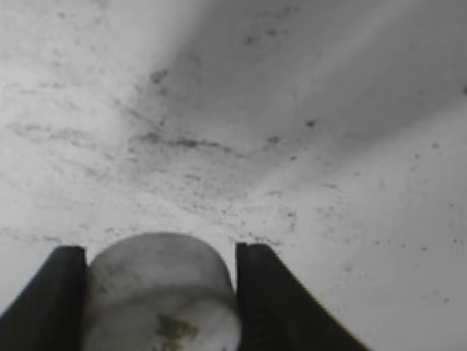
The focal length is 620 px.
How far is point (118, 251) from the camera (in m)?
0.108
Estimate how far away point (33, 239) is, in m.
0.165
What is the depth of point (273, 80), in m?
0.121
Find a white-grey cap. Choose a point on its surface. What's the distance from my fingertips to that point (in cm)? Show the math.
Where the fingertips would meet: at (163, 293), depth ≈ 12.1 cm
White-grey cap: at (160, 320), depth ≈ 10.3 cm
Forward = object depth - fingertip depth = 10.3 - 12.1 = -1.8 cm
Right of the fingertips ≈ 0.0 cm
Down from the fingertips ≈ 0.0 cm
Distance = √(forward² + right² + down²) = √((-1.8)² + 0.0² + 0.0²) = 1.8 cm
